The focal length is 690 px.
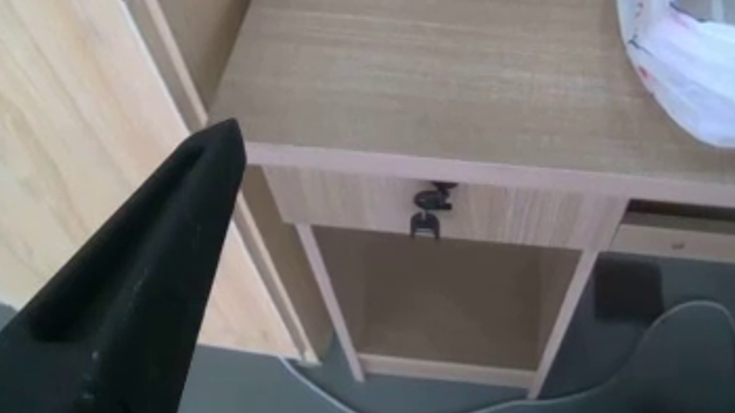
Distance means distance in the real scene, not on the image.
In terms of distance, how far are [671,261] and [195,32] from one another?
0.97m

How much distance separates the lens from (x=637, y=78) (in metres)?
0.52

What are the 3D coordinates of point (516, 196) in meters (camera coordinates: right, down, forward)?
(0.115, -0.007, 0.539)

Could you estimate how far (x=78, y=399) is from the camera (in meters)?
0.08

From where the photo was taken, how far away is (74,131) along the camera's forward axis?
62.9cm

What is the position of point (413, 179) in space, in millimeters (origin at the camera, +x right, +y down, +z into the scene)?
(35, -20, 535)

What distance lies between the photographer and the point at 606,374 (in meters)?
1.12

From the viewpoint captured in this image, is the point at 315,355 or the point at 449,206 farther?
the point at 315,355

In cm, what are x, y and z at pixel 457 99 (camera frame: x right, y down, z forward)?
(6.7, -8.0, 52.2)

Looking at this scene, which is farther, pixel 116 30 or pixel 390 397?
pixel 390 397

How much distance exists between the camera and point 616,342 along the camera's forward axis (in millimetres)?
1144

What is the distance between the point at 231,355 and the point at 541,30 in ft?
2.76

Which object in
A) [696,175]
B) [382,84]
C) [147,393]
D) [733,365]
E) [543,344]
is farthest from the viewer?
[733,365]

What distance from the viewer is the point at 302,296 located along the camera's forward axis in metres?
0.98

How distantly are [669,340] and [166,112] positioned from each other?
91.9 centimetres

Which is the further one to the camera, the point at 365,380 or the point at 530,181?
the point at 365,380

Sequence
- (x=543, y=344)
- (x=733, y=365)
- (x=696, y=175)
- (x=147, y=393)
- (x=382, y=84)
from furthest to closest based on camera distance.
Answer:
(x=733, y=365) → (x=543, y=344) → (x=382, y=84) → (x=696, y=175) → (x=147, y=393)

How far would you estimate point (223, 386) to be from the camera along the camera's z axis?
3.862ft

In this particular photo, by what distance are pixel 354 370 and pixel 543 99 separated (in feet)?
2.23

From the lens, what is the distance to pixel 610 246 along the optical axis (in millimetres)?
605

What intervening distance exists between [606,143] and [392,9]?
0.687ft

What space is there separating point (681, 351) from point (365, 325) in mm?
529

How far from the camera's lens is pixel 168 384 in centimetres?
10.2
